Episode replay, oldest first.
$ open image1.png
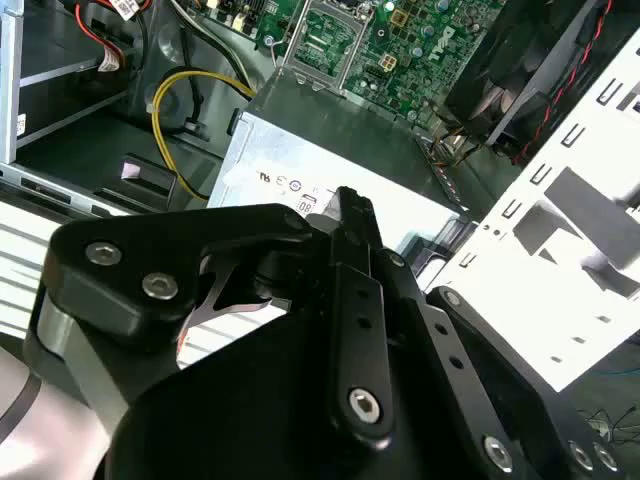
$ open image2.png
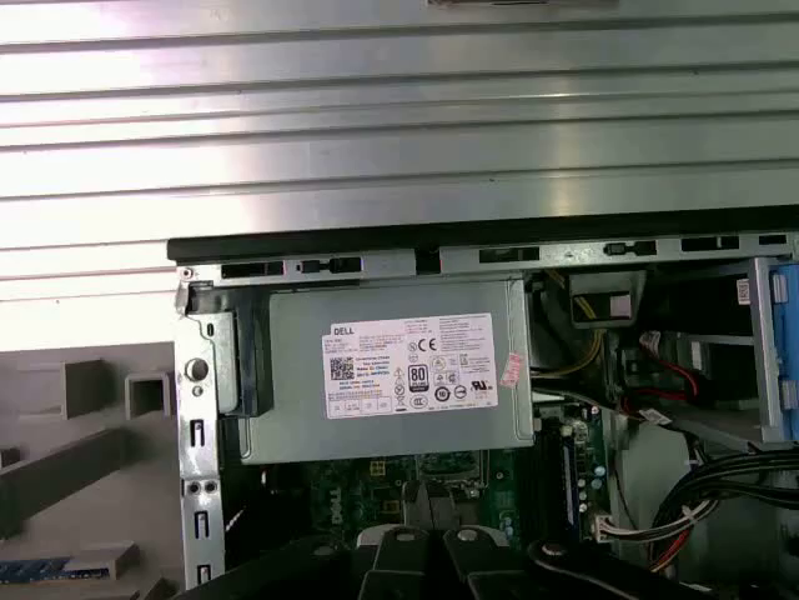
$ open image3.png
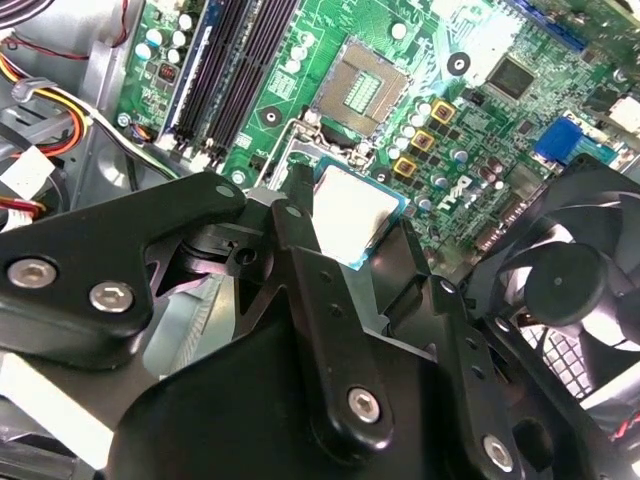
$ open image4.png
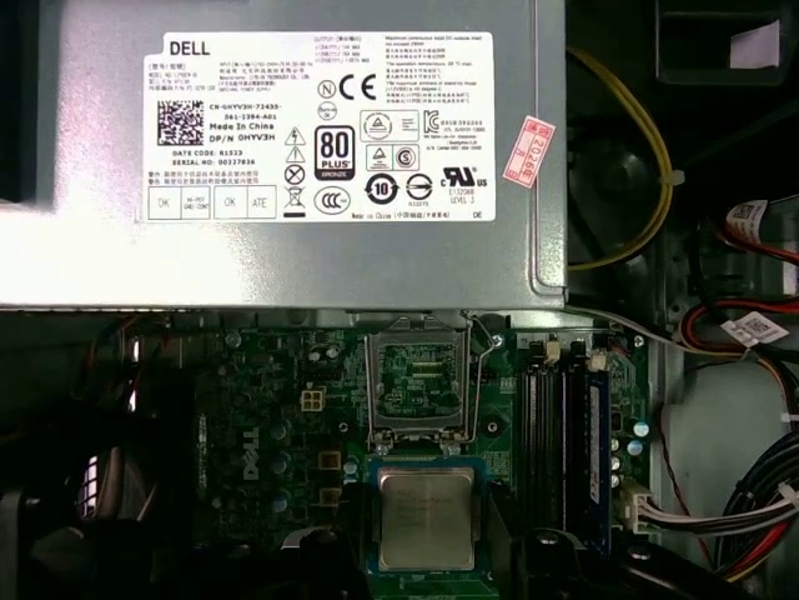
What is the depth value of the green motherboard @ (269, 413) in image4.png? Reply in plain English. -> Depth: 25.0 centimetres.
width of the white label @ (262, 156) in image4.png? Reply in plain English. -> Probably around 4.2 centimetres.
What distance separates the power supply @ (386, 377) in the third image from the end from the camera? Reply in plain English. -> Estimated at 22.4 centimetres.
